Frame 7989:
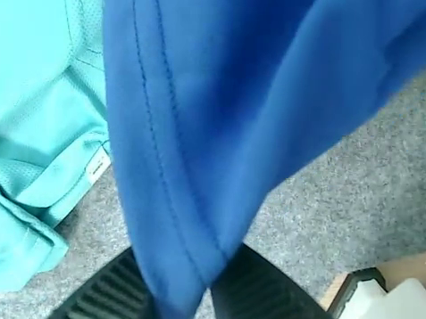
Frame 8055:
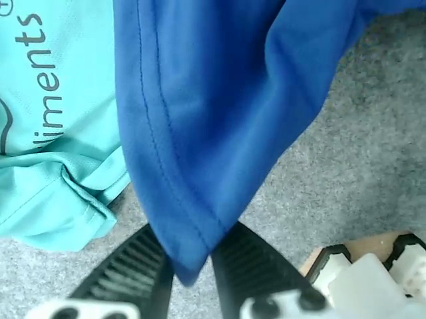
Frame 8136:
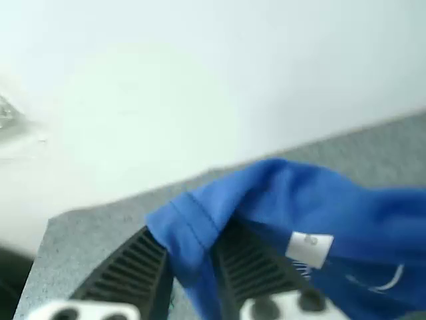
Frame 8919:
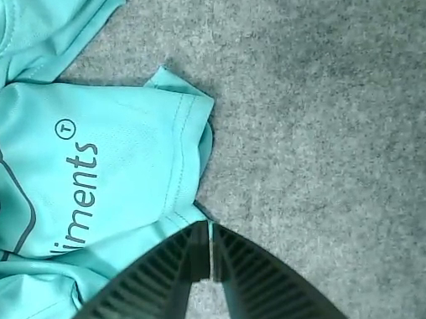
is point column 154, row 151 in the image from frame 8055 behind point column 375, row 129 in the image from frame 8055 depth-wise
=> nope
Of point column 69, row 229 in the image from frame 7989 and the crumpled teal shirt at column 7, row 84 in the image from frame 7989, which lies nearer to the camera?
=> The nearer one is the crumpled teal shirt at column 7, row 84 in the image from frame 7989.
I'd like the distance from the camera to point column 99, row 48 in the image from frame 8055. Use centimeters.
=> Roughly 17.0 cm from the viewpoint.
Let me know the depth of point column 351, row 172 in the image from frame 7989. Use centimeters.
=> That's 20.6 cm.
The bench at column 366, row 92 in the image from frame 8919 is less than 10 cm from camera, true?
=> nope
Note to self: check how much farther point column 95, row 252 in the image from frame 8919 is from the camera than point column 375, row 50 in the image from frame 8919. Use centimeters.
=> Around 4.1 cm, I think.
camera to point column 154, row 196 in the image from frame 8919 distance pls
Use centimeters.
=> Somewhere near 22.2 cm.
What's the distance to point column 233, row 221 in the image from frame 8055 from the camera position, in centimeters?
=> That's 11.7 cm.
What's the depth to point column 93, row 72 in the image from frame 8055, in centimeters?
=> 17.6 cm or so.
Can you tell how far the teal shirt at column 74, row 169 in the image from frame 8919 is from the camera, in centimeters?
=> 22.2 cm or so.
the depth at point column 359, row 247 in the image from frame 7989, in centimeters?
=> Around 22.1 cm.
